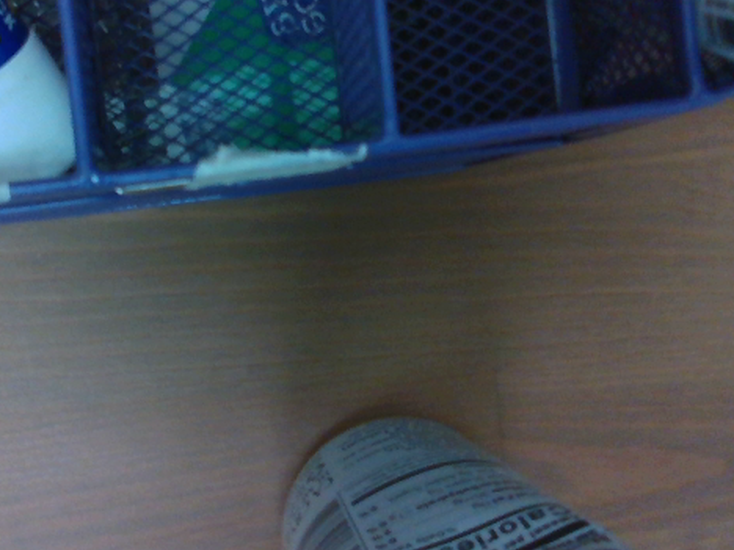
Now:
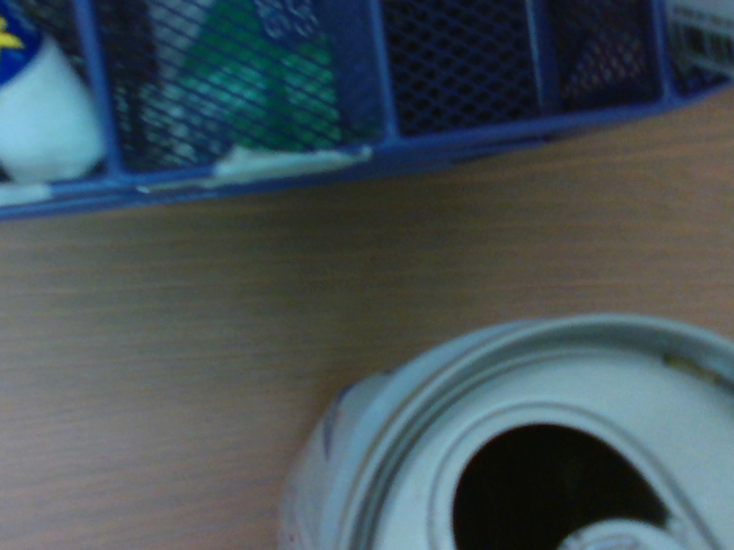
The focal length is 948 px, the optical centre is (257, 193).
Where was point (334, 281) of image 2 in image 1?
[335, 289]
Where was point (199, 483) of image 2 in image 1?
[188, 503]
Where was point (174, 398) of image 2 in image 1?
[163, 412]
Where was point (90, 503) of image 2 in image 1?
[71, 523]
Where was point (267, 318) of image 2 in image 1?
[262, 329]
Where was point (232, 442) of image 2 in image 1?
[224, 460]
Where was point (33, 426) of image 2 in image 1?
[12, 440]
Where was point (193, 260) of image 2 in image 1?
[185, 266]
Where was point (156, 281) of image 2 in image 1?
[144, 287]
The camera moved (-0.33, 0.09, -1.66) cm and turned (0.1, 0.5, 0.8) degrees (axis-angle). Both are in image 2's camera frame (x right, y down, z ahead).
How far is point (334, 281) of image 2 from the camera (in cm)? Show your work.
Same point in image 1: (335, 289)
Lens distortion: small
With the camera's turn undone = (335, 289) rotated by (-0.1, -0.5, -0.8) degrees = (328, 290)
Parallax in y = 290 - 281 = 9 px, too small to triangulate
Depth by eye ≈ 27.3 cm
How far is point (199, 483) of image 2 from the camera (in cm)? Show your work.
Same point in image 1: (188, 503)
Lens distortion: small
With the camera's turn undone = (188, 503) rotated by (-0.1, -0.5, -0.8) degrees = (184, 506)
Parallax in y = 506 - 483 = 23 px
Pixels from centre = 506 - 193 = 313 px
Depth = (focal length * move down - pixels from centre * move ahead) / parallax = (948 * 0.09 - 313 * (-1.66)) / 23 = (85.32 - (-519.58)) / 23 = 604.9 / 23 = 26.3 cm
